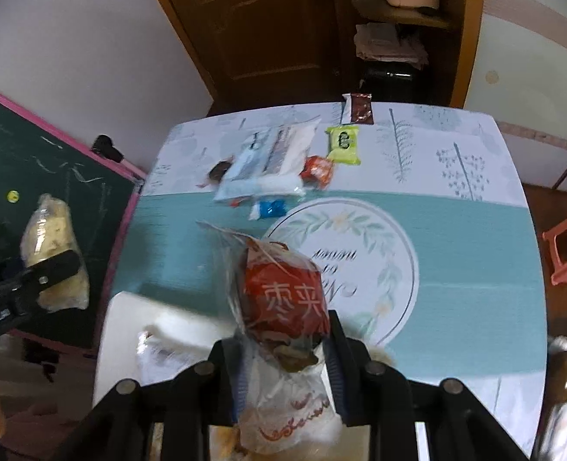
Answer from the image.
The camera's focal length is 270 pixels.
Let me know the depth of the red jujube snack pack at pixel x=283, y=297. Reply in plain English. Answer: It's roughly 3.4 inches from the lens.
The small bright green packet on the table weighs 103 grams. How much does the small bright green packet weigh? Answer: It weighs 103 grams.
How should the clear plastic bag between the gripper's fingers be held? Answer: Gently, without crushing what's inside.
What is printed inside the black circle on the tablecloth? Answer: The circle is white, not black.
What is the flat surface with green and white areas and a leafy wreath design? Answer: A table with a patterned cover.
